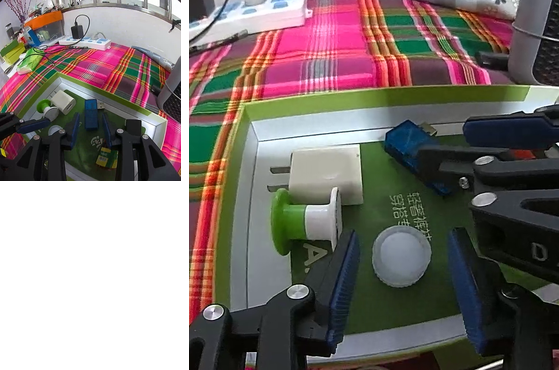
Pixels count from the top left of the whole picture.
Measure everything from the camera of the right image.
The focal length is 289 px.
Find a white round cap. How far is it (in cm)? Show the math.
Location: (402, 256)
Edge pixels: (372, 256), (431, 256)
Span in the image = 431 - 372 = 59 px
Physical span: about 2.8 cm
Distance = focal length * physical span / span in the image = 289 * 2.8 / 59 = 13.7 cm
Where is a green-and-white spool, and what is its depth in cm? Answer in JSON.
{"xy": [304, 220], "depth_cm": 12.5}
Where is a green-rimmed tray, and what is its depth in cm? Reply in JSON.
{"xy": [379, 98], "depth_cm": 17.9}
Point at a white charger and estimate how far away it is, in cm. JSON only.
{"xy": [327, 173], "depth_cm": 14.8}
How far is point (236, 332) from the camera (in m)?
0.062
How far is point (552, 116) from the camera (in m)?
0.131
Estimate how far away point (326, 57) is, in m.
0.262
